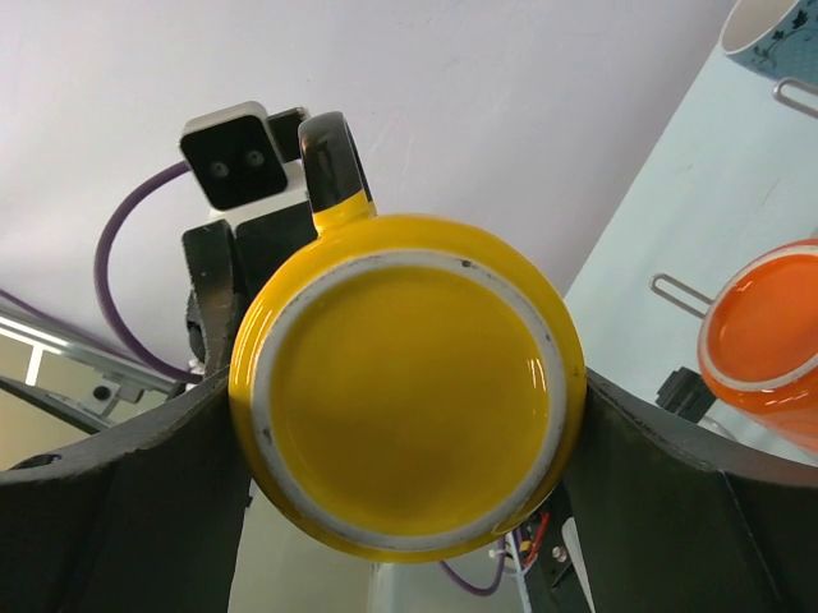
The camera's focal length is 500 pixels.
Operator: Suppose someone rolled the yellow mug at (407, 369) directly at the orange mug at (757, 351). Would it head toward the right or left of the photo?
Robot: Right.
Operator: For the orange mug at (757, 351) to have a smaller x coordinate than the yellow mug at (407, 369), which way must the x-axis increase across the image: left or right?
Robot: Left.
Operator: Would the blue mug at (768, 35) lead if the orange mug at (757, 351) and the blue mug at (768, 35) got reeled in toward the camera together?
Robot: No.
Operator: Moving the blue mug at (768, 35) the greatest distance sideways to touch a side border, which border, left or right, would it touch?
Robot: Left.
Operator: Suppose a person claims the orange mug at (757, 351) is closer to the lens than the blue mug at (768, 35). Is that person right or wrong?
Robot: Right.
